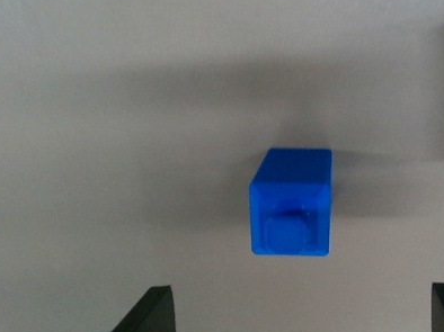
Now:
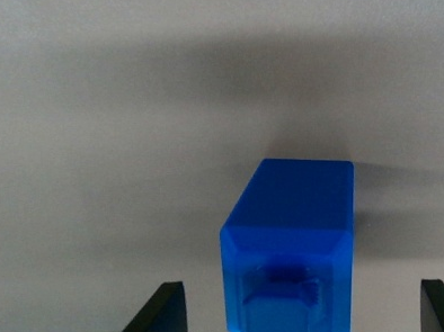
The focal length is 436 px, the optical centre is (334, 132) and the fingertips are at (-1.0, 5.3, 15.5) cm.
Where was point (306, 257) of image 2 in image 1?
[302, 200]
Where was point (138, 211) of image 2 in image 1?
[181, 186]
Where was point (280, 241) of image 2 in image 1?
[286, 190]
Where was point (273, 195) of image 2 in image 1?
[279, 167]
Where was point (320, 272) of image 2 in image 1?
[310, 209]
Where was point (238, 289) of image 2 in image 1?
[261, 220]
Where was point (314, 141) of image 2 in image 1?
[305, 135]
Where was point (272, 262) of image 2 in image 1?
[281, 204]
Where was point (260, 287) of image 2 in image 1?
[275, 215]
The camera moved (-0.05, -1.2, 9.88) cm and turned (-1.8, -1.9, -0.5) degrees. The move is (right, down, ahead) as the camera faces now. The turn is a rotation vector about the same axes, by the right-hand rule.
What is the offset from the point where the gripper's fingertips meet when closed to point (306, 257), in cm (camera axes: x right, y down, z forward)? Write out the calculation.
Same point in image 1: (302, 200)
Lens distortion: small
Without the rotation = (302, 200) rotated by (1.8, 1.9, 0.5) degrees = (316, 186)
Parallax in y = 186 - 257 = -71 px
Pixels from centre = 186 - 132 = 54 px
Depth = (focal length * move down - pixels from centre * move ahead) / parallax = (436 * (-1.2) - 54 * 9.88) / (-71) = (-523.2 - 533.52) / (-71) = -1056.72 / (-71) = 14.9 cm
Right of the camera = (x - centre x) * depth / focal length = (306 - 334) * 14.9 / 436 = -1.0 cm
Down from the camera = (y - centre y) * depth / focal length = (257 - 132) * 14.9 / 436 = 4.3 cm
Offset = (right, down, depth) - fingertips = (-1.0, 4.3, 14.9) - (-1.0, 5.3, 15.5) = (0.0, -1.0, -0.6) cm
If I closed now, would that point be between the fingertips? maybe
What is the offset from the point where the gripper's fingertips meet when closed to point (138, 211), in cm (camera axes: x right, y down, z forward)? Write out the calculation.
Same point in image 1: (181, 186)
Lens distortion: small
Without the rotation = (181, 186) rotated by (1.8, 1.9, 0.5) degrees = (197, 170)
Parallax in x = 197 - 138 = 59 px
Pixels from centre = 197 - 334 = -137 px
Depth = (focal length * move right - pixels from centre * move ahead) / parallax = (436 * (-0.05) - (-137) * 9.88) / 59 = (-21.8 - (-1353.56)) / 59 = 1331.76 / 59 = 22.6 cm
Right of the camera = (x - centre x) * depth / focal length = (138 - 334) * 22.6 / 436 = -10.2 cm
Down from the camera = (y - centre y) * depth / focal length = (211 - 132) * 22.6 / 436 = 4.1 cm
Offset = (right, down, depth) - fingertips = (-10.2, 4.1, 22.6) - (-1.0, 5.3, 15.5) = (-9.2, -1.2, 7.1) cm
If I closed now, would that point be between the fingertips? no
